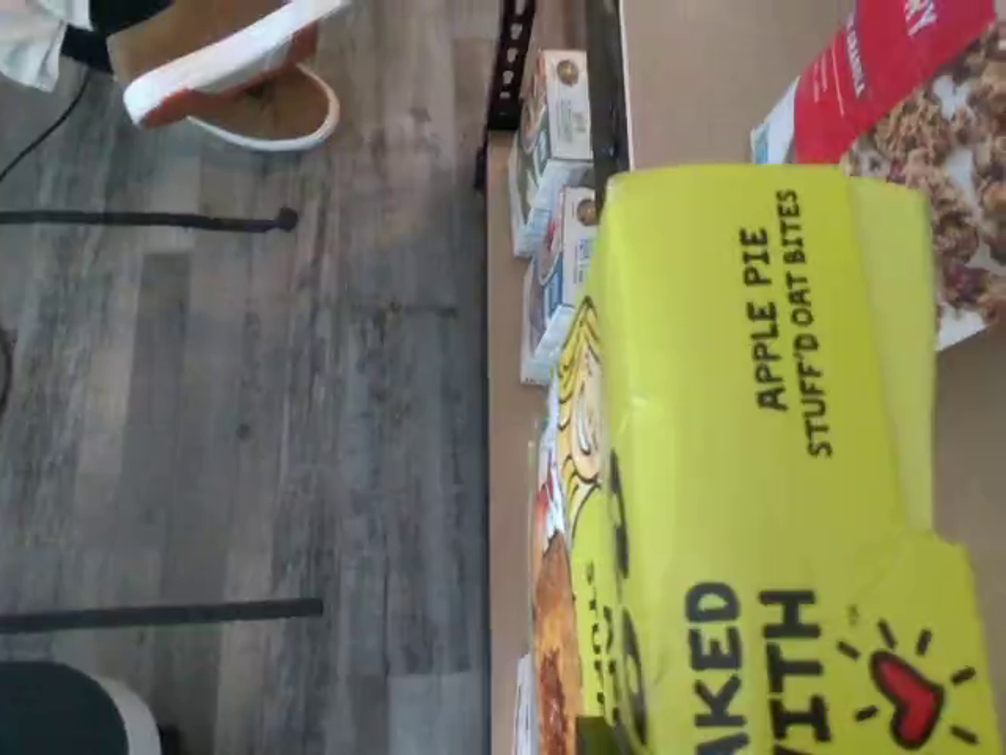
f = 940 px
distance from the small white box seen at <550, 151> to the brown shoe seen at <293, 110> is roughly forty-two centimetres
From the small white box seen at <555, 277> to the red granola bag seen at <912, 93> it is sixty-three centimetres.
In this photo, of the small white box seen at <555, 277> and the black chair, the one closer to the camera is the black chair.
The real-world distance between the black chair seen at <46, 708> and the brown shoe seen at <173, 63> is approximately seventy centimetres.
